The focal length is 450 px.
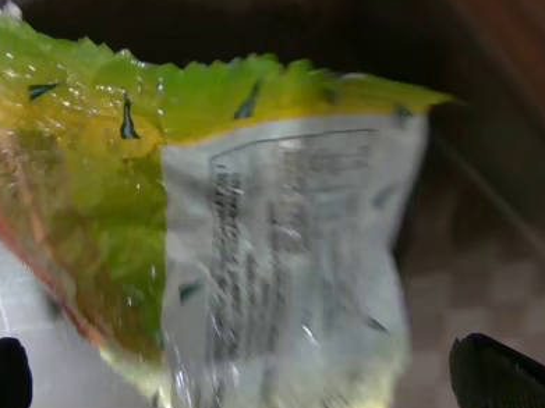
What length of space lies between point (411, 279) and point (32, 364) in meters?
0.099

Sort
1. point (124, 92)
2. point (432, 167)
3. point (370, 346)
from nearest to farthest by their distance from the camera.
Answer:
point (124, 92), point (370, 346), point (432, 167)

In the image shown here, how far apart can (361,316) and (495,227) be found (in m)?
0.055

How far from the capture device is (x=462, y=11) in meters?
0.101

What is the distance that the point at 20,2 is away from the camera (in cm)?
8.1

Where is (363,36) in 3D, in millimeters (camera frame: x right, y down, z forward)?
(19, -35, 97)

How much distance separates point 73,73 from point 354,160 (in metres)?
0.047

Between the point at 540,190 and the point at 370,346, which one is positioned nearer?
the point at 370,346

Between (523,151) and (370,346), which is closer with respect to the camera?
(370,346)

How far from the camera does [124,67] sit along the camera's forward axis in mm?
64

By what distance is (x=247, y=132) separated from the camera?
0.221ft

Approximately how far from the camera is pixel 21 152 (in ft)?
0.211

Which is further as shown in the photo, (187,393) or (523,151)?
(523,151)

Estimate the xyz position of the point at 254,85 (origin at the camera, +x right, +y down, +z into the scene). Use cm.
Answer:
(-0.3, -1.7, 6.6)

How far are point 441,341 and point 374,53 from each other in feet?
0.271

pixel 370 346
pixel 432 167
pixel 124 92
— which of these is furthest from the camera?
pixel 432 167

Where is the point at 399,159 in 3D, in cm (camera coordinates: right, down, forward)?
(2.3, -0.8, 8.4)

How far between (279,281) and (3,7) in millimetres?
73

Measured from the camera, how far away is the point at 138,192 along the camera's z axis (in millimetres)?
66

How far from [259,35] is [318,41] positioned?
0.041ft

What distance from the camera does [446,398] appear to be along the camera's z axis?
140mm

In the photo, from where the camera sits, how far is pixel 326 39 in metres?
0.096

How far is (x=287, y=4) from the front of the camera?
92mm
